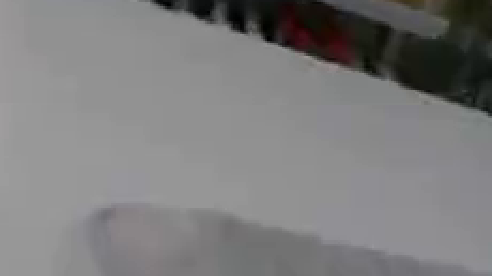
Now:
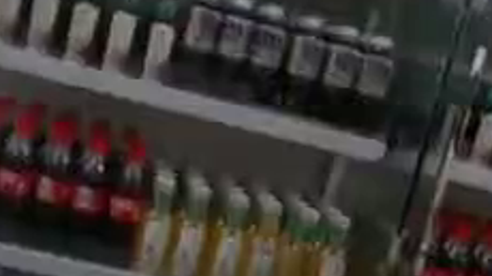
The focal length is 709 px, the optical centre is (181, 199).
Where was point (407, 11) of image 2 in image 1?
out of view
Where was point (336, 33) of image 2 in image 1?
out of view
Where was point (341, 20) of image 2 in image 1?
out of view
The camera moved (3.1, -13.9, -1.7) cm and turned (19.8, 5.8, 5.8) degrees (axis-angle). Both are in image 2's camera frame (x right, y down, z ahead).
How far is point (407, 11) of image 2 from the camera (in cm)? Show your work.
In image 1: out of view, so can't triangulate
Depth ≈ 143.2 cm
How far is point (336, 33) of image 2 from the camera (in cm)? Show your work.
In image 1: out of view, so can't triangulate
Depth ≈ 138.8 cm
